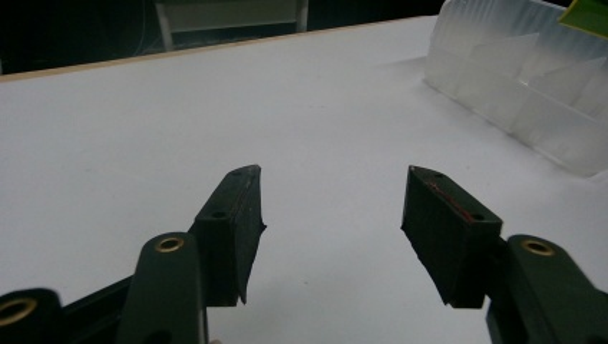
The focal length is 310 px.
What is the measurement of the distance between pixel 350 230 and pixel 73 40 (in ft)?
5.416

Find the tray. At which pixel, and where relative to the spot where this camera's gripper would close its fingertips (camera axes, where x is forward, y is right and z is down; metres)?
[516,92], offset (0.224, 0.223, -0.095)

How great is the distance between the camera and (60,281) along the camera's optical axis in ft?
0.599

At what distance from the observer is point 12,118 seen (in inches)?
10.88

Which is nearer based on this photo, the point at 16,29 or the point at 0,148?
the point at 0,148

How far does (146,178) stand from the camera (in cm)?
29.4

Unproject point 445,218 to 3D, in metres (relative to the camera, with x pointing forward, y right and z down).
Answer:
(0.080, 0.037, 0.012)

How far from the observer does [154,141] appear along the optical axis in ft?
1.065

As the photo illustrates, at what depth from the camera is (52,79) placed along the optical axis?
0.362 metres

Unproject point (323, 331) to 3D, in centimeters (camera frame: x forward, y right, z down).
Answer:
(19.6, 1.2, 10.1)

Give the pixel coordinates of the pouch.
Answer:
(590, 16)

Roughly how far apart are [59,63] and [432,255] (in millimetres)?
1813

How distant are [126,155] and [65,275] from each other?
15.1 centimetres

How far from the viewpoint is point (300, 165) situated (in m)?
0.305

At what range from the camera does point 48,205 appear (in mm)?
222

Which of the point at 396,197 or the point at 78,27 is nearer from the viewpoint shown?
the point at 396,197

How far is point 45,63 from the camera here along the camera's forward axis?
1.393 m

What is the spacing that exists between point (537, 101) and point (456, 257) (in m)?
0.340

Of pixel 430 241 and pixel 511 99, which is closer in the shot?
pixel 430 241
